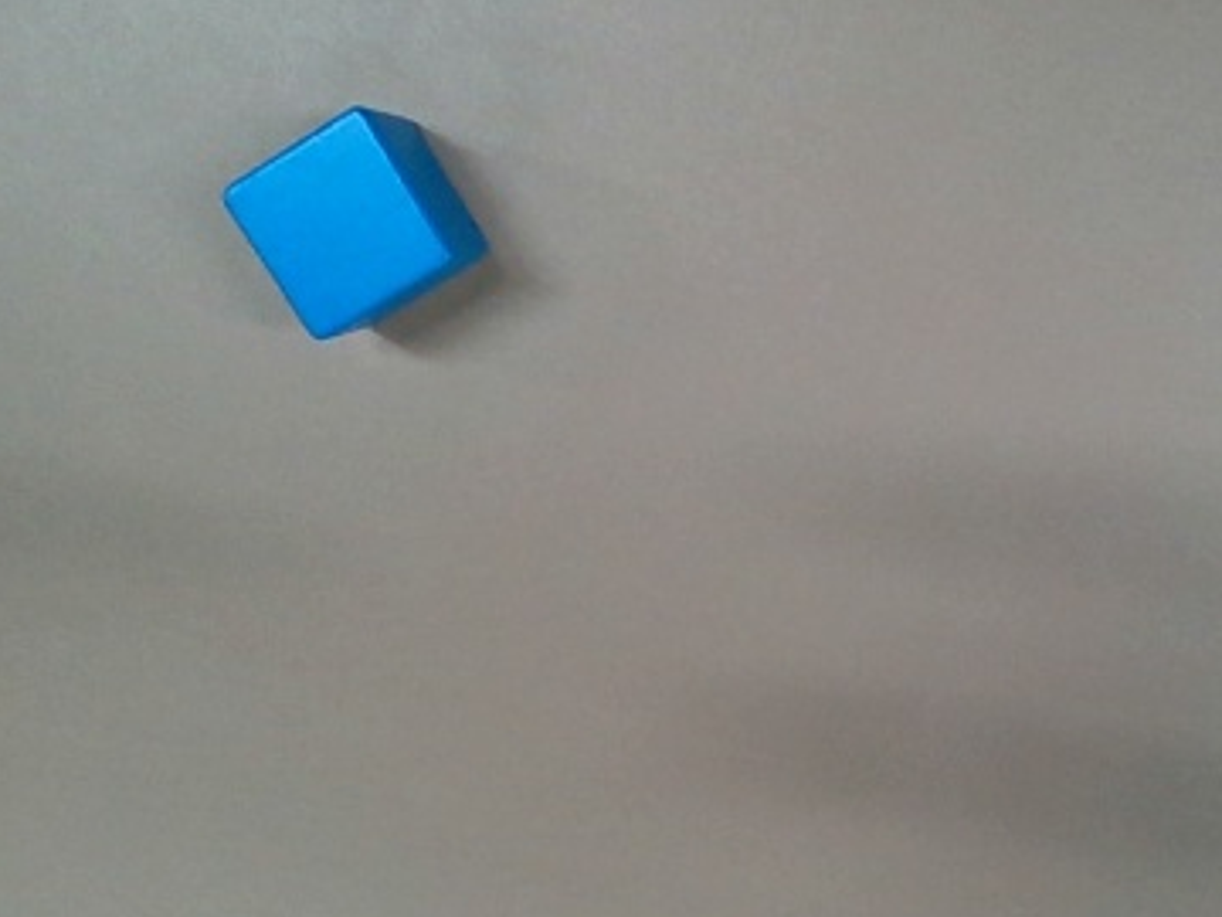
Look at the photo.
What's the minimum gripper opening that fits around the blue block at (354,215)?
Approximately 0.059 m
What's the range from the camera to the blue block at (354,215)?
Approximately 0.374 m
